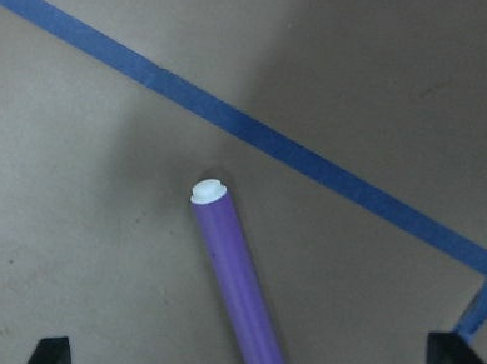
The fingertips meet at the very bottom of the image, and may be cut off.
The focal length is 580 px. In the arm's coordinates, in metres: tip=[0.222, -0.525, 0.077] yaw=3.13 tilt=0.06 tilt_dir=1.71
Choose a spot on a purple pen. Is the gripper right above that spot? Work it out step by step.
Purple pen: at (212, 200)
Where the gripper would land: (230, 250)
Offset right in the picture ≈ -0.006 m
Offset up in the picture ≈ 0.022 m
Picture right, in the arm's axes = (cos(yaw), sin(yaw)) = (cos(3.13), sin(3.13)) = (-1.000, 0.012)
Picture up, in the arm's axes = (-sin(yaw), cos(yaw)) = (-0.012, -1.000)
Move = offset right × picture right + offset up × picture up = -0.006 × (-1.000, 0.012) + 0.022 × (-0.012, -1.000) = (0.006, -0.022) m
New position = tip + move = (0.222, -0.525) + (0.006, -0.022) = (0.228, -0.547) m
Length of the move = √(0.006² + (-0.022)²) = 0.023 m
Lined up (within 0.02 m)? 0.023 ≥ 0.02, so no
